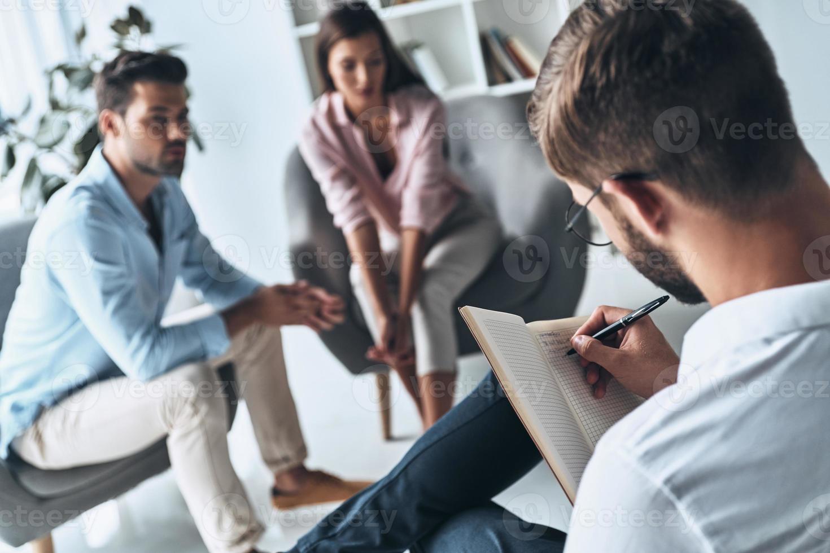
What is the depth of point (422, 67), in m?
2.533
